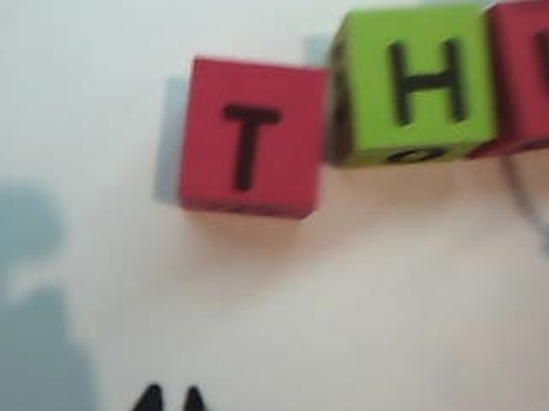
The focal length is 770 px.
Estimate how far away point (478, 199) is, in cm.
32.1
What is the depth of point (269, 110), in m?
0.28
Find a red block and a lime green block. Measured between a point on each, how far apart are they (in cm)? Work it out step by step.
Red block: at (253, 134), depth ≈ 27.4 cm
Lime green block: at (413, 88), depth ≈ 27.8 cm
Gap in the image plane ≈ 5.9 cm
Depth gap = 27.8 − 27.4 = 0.4 cm
Straight-line distance = √(gap in the image plane² + depth gap²) = √(5.9² + 0.4²) = 5.9 cm
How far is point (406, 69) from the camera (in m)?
0.28
